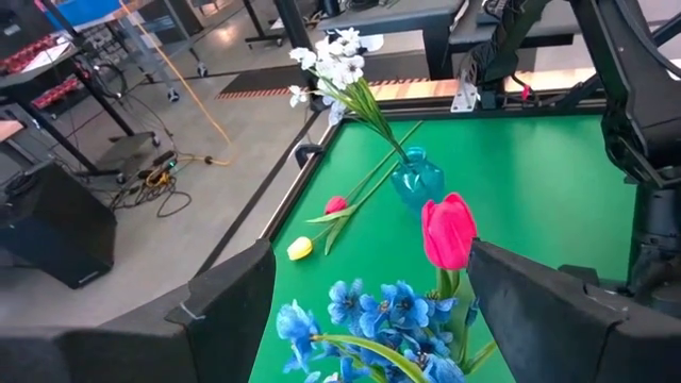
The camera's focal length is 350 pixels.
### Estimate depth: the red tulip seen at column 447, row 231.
0.6 ft

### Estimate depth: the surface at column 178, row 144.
10.3 ft

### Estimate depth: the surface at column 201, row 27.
17.1 ft

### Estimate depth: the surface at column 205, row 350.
0.2 ft

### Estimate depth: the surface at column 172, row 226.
7.5 ft

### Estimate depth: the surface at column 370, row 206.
2.2 ft

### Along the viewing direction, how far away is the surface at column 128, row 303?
6.2 ft

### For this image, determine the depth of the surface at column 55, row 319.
6.5 ft

